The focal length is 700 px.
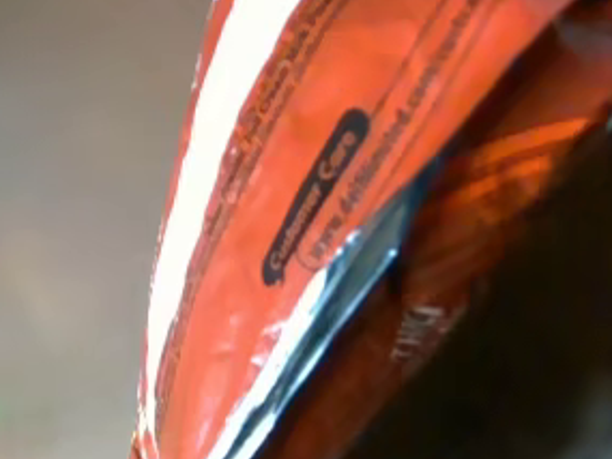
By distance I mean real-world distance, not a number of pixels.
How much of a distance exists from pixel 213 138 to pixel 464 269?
0.029 m

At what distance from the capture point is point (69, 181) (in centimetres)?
16.4

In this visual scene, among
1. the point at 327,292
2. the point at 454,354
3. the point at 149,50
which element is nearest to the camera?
the point at 327,292

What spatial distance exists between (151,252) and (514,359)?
3.11 inches

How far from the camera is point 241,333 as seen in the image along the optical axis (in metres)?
0.068

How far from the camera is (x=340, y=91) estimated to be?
2.53 inches

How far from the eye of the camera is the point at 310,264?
0.064m

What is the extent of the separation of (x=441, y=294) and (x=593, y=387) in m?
0.028

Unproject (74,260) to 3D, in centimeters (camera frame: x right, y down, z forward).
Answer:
(-5.8, 0.8, 16.7)

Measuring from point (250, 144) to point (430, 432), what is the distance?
5.0cm

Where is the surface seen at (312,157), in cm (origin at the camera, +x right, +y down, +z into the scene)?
(0.0, -0.7, 6.5)

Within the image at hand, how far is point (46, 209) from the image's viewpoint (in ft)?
0.576

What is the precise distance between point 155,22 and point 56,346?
91 millimetres

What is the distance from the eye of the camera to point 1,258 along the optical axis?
20.1 cm

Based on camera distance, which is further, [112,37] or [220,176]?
[112,37]

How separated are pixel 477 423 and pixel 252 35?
0.182 feet

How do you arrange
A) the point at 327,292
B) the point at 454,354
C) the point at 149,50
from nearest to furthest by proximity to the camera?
the point at 327,292
the point at 454,354
the point at 149,50

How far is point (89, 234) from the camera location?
16.0 centimetres

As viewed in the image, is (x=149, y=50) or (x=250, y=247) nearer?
(x=250, y=247)

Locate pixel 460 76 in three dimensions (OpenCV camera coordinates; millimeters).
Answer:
(12, -12, 58)

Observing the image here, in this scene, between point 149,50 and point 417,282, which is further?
point 149,50

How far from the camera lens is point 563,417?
84 mm

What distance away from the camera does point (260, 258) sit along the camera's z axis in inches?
2.66
